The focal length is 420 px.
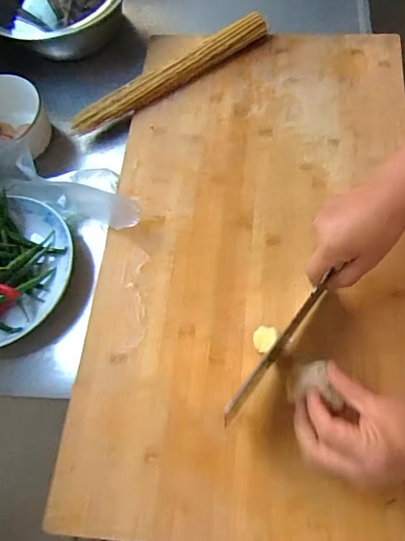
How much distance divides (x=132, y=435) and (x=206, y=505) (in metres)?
0.101

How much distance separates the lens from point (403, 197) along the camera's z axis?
363 mm

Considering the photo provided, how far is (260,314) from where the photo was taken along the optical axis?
49.0 centimetres

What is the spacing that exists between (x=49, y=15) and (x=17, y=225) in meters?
0.373

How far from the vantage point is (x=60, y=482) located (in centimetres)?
47.2

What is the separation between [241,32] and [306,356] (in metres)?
0.457

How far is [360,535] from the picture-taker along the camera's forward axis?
0.412 metres

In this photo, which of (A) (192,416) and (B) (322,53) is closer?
(A) (192,416)

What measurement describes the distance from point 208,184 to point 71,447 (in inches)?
13.19

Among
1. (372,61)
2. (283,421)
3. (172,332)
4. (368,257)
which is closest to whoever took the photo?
(368,257)

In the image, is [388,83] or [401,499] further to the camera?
[388,83]

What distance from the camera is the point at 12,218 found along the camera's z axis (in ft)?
1.900

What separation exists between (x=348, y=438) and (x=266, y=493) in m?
0.126

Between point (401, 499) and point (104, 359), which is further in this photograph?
point (104, 359)

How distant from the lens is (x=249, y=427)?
0.454 metres

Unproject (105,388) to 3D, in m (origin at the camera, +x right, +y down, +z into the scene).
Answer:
(-0.104, 0.127, 0.498)

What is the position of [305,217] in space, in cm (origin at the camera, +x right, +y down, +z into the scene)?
(12.9, -6.7, 50.8)

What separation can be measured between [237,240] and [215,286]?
0.063 meters

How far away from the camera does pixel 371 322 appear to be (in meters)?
0.476

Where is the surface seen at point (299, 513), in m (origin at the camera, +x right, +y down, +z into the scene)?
(0.096, 0.232, 0.426)

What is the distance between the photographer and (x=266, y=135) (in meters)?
0.555

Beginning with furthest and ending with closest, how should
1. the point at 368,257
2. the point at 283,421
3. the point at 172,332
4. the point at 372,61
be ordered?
the point at 372,61 → the point at 172,332 → the point at 283,421 → the point at 368,257

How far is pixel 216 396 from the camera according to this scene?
0.469m
